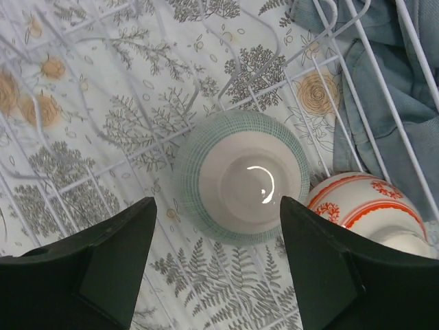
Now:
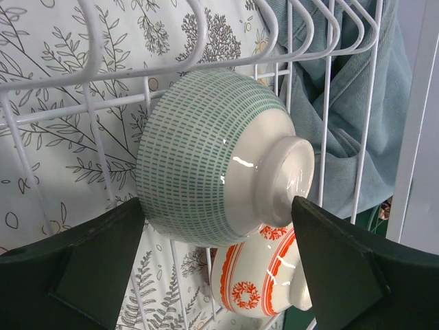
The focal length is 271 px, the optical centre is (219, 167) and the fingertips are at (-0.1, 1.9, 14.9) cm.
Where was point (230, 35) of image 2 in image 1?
[271, 55]
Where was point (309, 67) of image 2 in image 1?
[373, 37]
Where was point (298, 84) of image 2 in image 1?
[360, 61]
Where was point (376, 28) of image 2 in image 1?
out of view
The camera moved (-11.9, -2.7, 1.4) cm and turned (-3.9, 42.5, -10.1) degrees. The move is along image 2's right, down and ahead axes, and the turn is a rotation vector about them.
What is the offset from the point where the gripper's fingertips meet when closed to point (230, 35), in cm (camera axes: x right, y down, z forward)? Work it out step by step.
Same point in image 1: (271, 55)
Lens distortion: small
With the camera's turn undone = (271, 55) rotated by (3.9, -42.5, 10.1) degrees = (78, 9)
Shift in x = 78 − 230 = -152 px
Pixels from centre = 78 − 219 = -141 px
Depth = (focal length × move right − pixels from centre × move ahead) ÷ shift = (271 × (-11.9) − (-141) × 1.4) ÷ (-152) = (-3224.9 − (-197.4)) ÷ (-152) = -3027.5 ÷ (-152) = 19.9 cm
Right of the camera = (x − centre x) × depth ÷ focal length = (230 − 219) × 19.9 ÷ 271 = 0.8 cm
Down from the camera = (y − centre y) × depth ÷ focal length = (35 − 167) × 19.9 ÷ 271 = -9.7 cm
From the fingertips = (right, down, depth) − fingertips = (0.8, -9.7, 19.9) − (-0.1, 1.9, 14.9) = (0.9, -11.6, 5.0) cm
Between the fingers? no
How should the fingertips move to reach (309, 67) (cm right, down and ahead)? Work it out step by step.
Same point in image 1: (373, 37)
Lens distortion: small
With the camera's turn undone = (373, 37) rotated by (3.9, -42.5, 10.1) degrees = (179, 42)
Shift in x = 179 − 309 = -130 px
Pixels from centre = 179 − 219 = -40 px
Depth = (focal length × move right − pixels from centre × move ahead) ÷ shift = (271 × (-11.9) − (-40) × 1.4) ÷ (-130) = (-3224.9 − (-56)) ÷ (-130) = -3168.9 ÷ (-130) = 24.4 cm
Right of the camera = (x − centre x) × depth ÷ focal length = (309 − 219) × 24.4 ÷ 271 = 8.1 cm
Down from the camera = (y − centre y) × depth ÷ focal length = (67 − 167) × 24.4 ÷ 271 = -9.0 cm
From the fingertips = (right, down, depth) − fingertips = (8.1, -9.0, 24.4) − (-0.1, 1.9, 14.9) = (8.2, -10.9, 9.5) cm
Between the fingers? no
